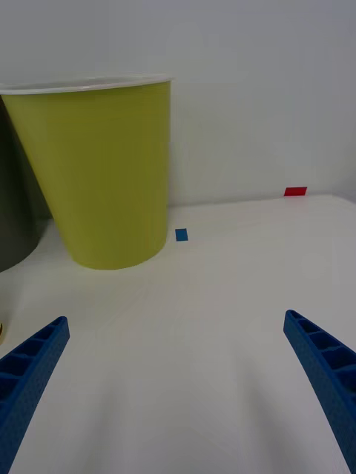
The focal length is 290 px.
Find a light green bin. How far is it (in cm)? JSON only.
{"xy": [103, 170], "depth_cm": 32.3}
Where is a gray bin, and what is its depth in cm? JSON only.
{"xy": [14, 215], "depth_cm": 40.4}
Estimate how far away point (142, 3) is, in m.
0.391
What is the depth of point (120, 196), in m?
0.348
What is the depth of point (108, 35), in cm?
40.5
